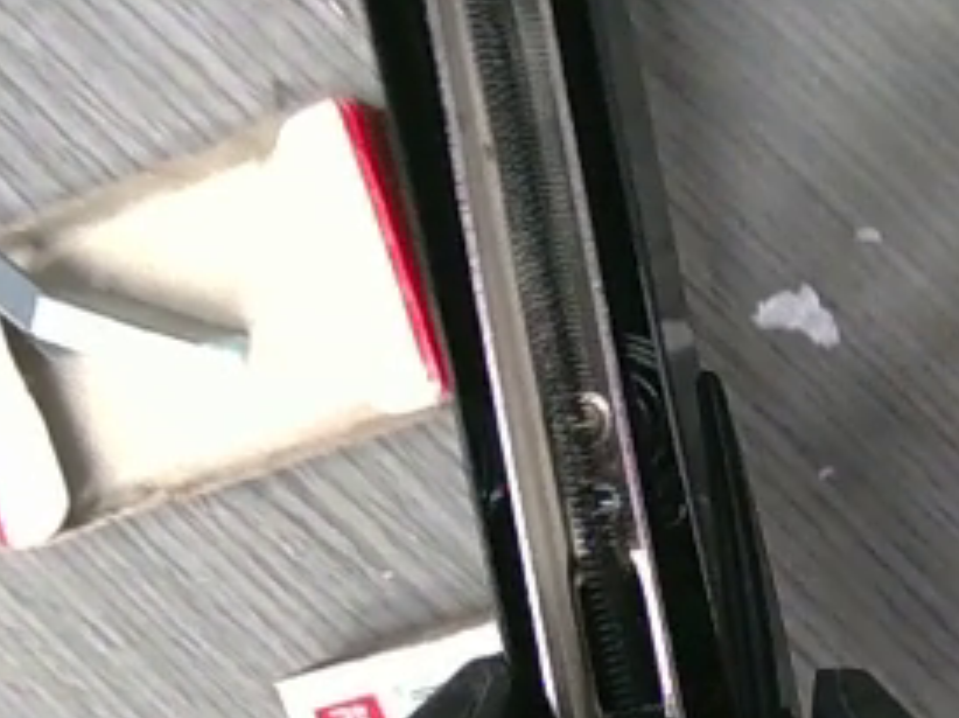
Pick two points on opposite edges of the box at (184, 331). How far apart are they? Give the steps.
Real size ≈ 4.2 cm
Edge pixels: (129, 184), (239, 479)
Size in the image = √((239 − 129)² + (479 − 184)²) = 315 px
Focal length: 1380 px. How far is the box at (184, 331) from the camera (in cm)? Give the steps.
Depth = focal length × real size / size in the image = 1380 × 4.2 / 315 = 18.4 cm
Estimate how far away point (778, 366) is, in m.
0.17
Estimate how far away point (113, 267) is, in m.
0.18
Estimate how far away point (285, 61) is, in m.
0.17
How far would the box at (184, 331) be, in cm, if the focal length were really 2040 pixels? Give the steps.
Depth = focal length × real size / size in the image = 2040 × 4.2 / 315 = 27.2 cm
